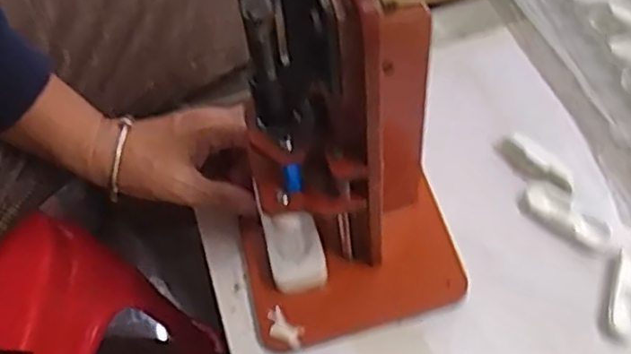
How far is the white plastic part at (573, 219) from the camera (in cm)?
48.4
